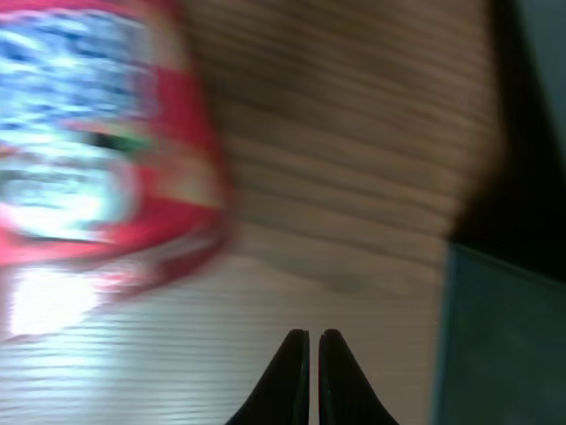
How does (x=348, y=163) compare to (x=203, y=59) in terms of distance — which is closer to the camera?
(x=203, y=59)

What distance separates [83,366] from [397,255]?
0.145 meters

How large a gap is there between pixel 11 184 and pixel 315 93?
0.110 meters

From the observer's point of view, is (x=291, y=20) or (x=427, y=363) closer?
(x=291, y=20)

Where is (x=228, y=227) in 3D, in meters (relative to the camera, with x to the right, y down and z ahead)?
(-0.023, 0.006, 0.162)

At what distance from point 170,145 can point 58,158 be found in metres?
0.028

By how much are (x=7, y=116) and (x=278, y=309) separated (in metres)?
0.122

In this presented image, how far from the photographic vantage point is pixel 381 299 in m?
0.188

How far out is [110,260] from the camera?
114 millimetres

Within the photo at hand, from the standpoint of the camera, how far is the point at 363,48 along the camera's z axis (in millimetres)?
162

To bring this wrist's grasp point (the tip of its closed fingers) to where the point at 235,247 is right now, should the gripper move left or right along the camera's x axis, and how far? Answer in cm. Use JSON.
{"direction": "left", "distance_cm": 2.6}

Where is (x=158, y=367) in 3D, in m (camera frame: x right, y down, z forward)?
(-0.053, 0.066, 0.167)

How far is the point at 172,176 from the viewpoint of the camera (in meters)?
0.115

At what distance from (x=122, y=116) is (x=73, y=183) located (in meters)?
0.022

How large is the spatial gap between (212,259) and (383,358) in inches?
4.10

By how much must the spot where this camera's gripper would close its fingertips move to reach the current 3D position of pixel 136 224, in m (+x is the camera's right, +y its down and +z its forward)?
(-0.048, -0.030, 0.018)

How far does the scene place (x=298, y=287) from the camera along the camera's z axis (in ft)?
0.575

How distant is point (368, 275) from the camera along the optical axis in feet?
0.601

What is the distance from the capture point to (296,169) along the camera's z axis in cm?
16.5

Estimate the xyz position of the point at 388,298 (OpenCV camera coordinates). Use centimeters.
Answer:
(5.3, 4.3, 18.9)

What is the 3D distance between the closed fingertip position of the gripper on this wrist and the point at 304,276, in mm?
80

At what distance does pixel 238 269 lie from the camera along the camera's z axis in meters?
0.167

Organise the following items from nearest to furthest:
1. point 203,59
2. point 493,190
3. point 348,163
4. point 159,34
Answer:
point 159,34
point 203,59
point 348,163
point 493,190

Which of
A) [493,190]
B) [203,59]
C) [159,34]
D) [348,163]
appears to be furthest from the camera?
[493,190]

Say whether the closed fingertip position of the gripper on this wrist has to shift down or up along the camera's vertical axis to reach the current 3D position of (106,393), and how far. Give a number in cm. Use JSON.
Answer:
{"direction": "down", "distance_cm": 4.1}

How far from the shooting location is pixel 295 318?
0.584 feet

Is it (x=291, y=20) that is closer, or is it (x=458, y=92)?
(x=291, y=20)
